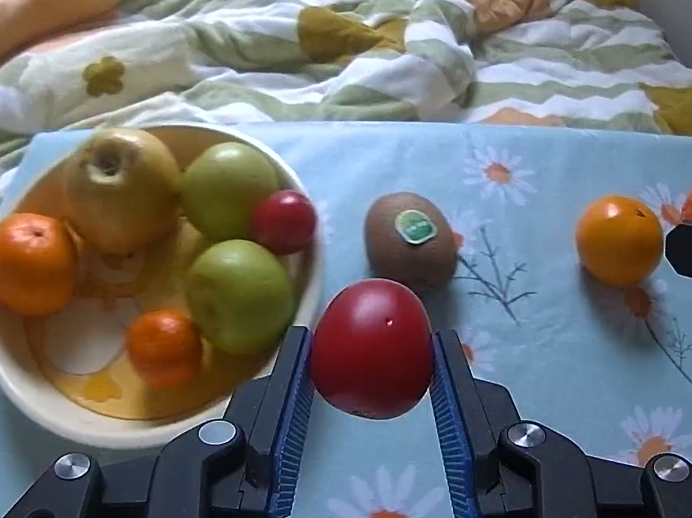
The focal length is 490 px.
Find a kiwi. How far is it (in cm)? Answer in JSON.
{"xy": [408, 239], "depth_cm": 25.0}
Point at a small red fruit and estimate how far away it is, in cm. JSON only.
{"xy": [374, 339], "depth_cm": 10.7}
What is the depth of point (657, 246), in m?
0.255
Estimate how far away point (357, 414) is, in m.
0.111
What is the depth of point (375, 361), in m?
0.104
